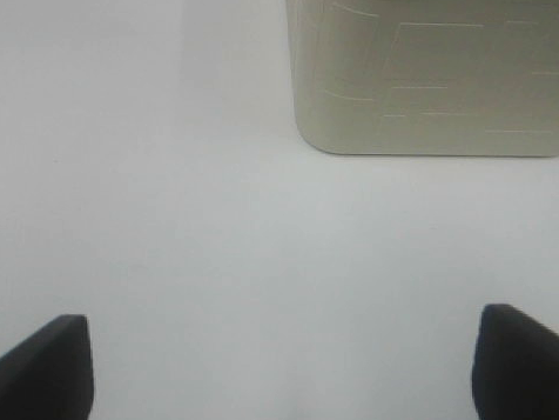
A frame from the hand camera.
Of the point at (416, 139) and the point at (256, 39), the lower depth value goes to the point at (416, 139).
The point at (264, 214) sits 15.5 in from the camera.
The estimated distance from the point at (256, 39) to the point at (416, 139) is 6.5 in.
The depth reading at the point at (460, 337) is 14.1 in.
